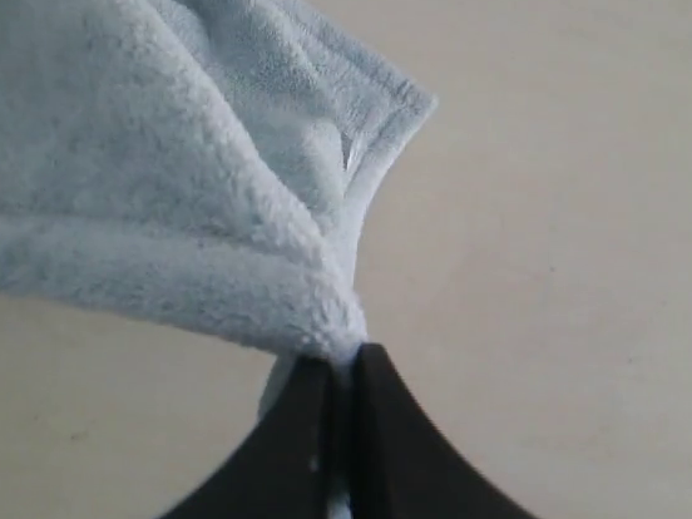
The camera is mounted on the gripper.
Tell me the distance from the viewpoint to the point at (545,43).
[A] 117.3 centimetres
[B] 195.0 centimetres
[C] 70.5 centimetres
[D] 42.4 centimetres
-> [D]
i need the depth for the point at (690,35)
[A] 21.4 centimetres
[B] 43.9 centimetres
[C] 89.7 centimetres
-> [B]
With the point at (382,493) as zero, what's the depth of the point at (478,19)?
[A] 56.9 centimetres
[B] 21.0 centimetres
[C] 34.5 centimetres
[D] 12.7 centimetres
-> [C]
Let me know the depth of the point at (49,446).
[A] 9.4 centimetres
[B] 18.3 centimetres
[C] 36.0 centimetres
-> [C]
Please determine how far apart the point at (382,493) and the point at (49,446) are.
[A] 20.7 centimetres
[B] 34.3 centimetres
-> [B]
